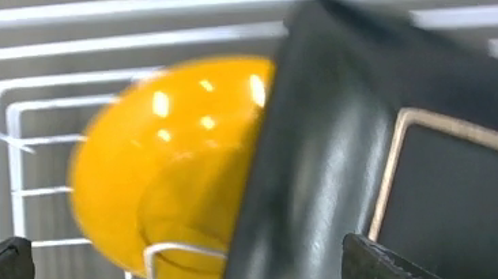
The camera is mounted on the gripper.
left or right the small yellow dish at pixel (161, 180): Left
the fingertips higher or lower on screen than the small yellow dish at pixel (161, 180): Lower
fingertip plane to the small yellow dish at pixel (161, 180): 0.071m
